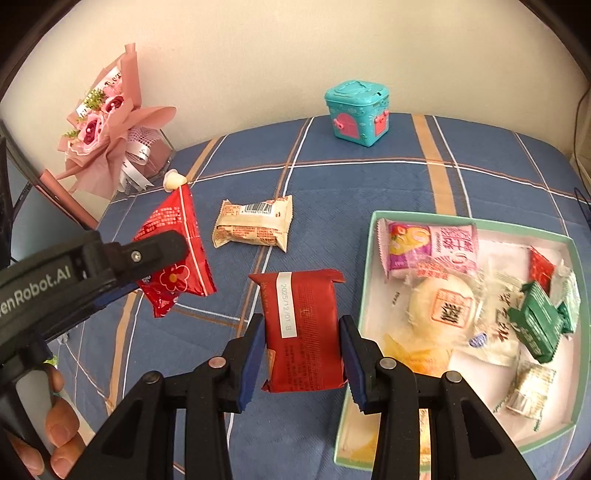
I'd like to know how much farther pixel column 412, row 231 is than pixel column 193, row 271 from where the camera is. Answer: roughly 6.6 centimetres
Taking 20 centimetres as the threshold, is pixel column 112, row 191 beyond it from the camera? Answer: yep
Say how far pixel column 112, row 191 is from pixel column 324, row 214. Answer: roughly 45.3 centimetres
Farther one, pixel column 486, row 282 or pixel column 338, row 176? Answer: pixel column 338, row 176
Give me the range from the camera to pixel column 173, row 127. Answer: roughly 45.4 centimetres
What's the range from the camera to pixel column 324, row 214? Answer: roughly 25.8 centimetres
Please determine how far apart pixel column 193, row 271 and pixel column 486, row 282 are. Answer: roughly 23.7 centimetres
